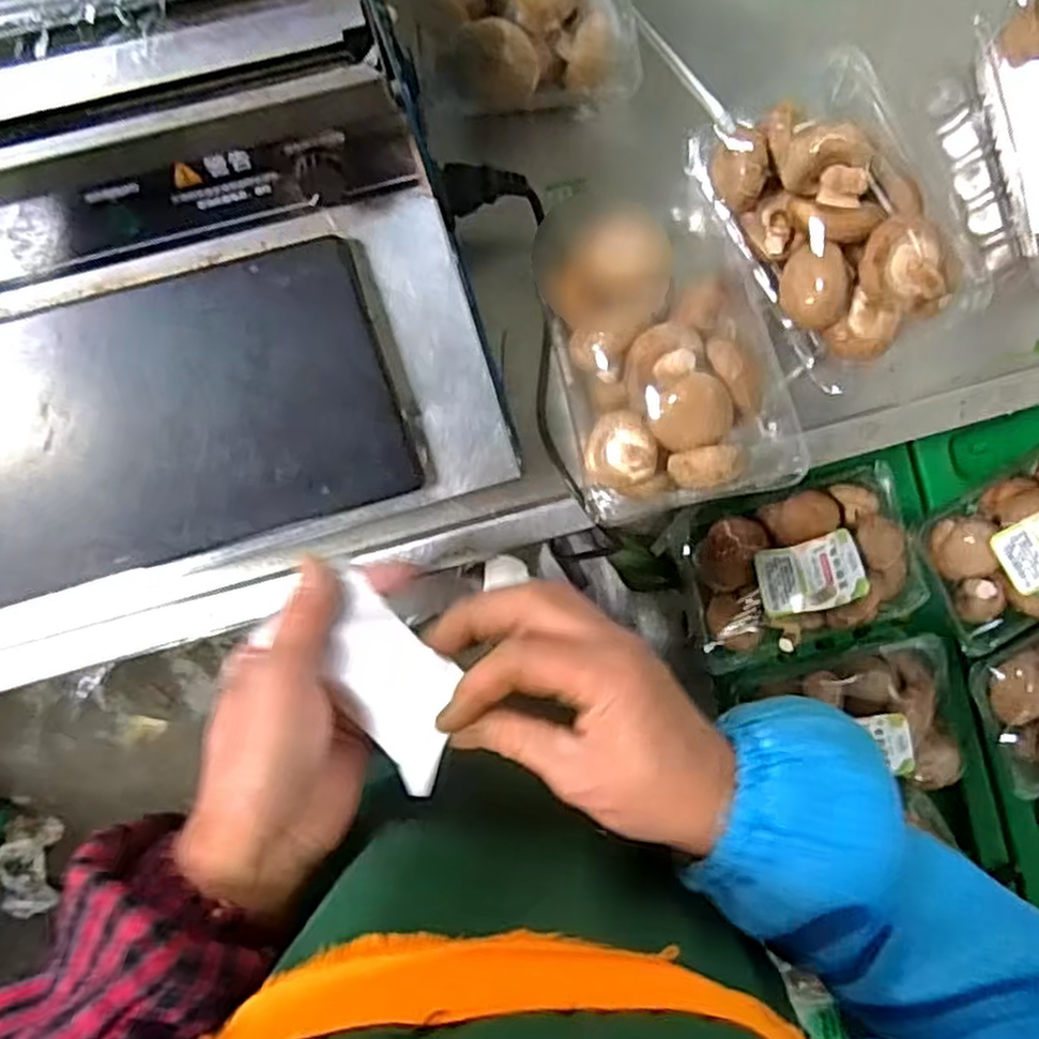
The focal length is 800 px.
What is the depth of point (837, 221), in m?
0.447
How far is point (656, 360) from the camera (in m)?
0.429
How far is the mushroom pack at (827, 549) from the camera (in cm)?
61.1
